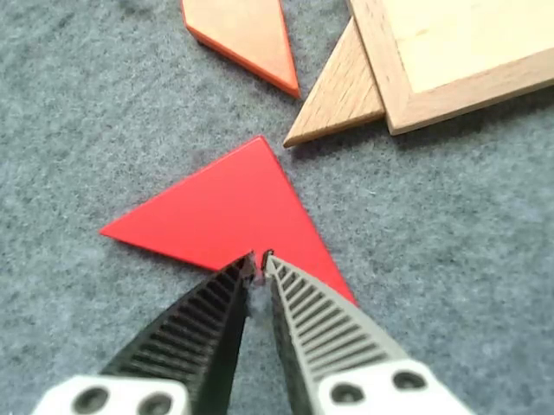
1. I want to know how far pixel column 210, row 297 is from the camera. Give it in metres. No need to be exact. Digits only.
0.10
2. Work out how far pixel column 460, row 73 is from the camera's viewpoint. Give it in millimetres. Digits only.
127
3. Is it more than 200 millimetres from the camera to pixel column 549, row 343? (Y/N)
N.
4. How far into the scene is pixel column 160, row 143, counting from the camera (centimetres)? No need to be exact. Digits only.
15
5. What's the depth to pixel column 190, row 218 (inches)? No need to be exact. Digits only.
5
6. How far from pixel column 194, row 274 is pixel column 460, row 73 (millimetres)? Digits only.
113
